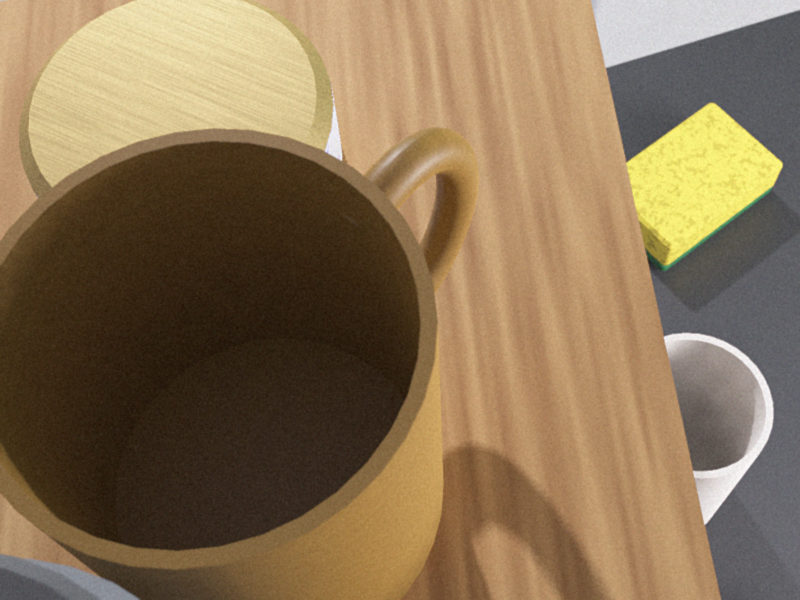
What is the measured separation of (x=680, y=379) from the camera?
1.811 ft

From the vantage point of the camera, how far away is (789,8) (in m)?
1.492

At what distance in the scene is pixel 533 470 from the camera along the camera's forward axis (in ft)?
0.933

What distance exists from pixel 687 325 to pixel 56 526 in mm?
505

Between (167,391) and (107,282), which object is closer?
(107,282)

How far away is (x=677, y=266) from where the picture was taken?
25.79 inches

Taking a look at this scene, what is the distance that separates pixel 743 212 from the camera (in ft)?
2.196

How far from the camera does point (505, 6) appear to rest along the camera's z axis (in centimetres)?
35.2

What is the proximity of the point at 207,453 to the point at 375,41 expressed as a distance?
14.1 centimetres

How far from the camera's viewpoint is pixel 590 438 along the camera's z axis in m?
0.287

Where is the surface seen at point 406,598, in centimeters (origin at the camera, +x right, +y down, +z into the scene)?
(0.2, 7.2, 27.1)

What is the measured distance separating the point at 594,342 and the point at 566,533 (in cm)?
5.3

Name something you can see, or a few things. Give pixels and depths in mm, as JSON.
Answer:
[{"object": "mug", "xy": [233, 364], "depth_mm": 297}]

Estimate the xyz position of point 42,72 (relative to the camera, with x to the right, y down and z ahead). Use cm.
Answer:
(-9.7, -6.2, 30.4)

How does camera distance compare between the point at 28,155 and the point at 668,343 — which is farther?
the point at 668,343

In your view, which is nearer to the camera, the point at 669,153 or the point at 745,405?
the point at 745,405

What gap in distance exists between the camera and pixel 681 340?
20.12 inches

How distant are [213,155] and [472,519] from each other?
11.6cm
